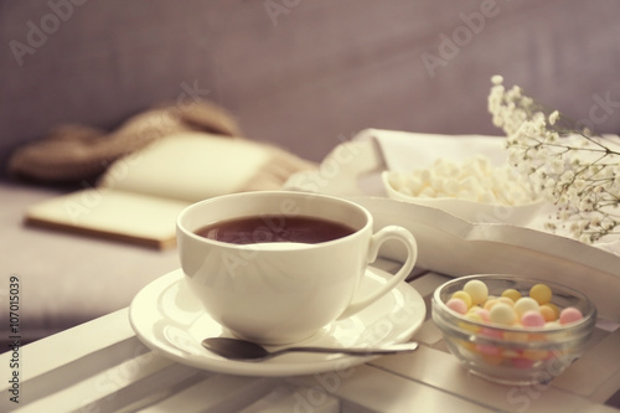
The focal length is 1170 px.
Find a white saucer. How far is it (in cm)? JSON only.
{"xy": [194, 325], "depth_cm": 61.9}
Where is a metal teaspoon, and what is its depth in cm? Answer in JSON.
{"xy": [262, 355], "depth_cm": 58.1}
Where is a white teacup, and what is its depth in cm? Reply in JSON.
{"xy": [284, 268], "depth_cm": 57.3}
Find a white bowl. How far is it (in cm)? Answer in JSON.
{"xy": [470, 207], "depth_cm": 71.1}
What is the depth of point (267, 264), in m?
0.571
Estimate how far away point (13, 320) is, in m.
0.947
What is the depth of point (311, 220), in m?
0.641
